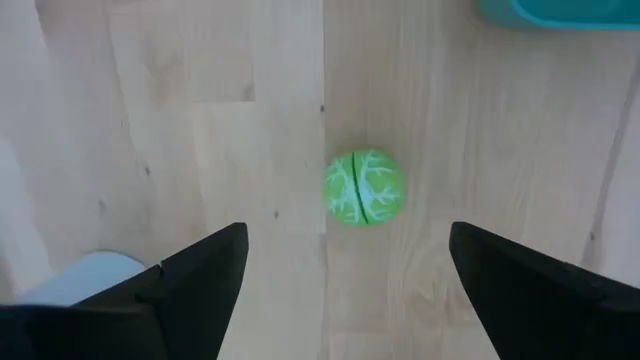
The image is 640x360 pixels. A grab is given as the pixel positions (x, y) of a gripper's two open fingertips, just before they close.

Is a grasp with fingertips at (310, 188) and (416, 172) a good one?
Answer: Yes

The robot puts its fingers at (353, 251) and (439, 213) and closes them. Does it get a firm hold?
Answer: No

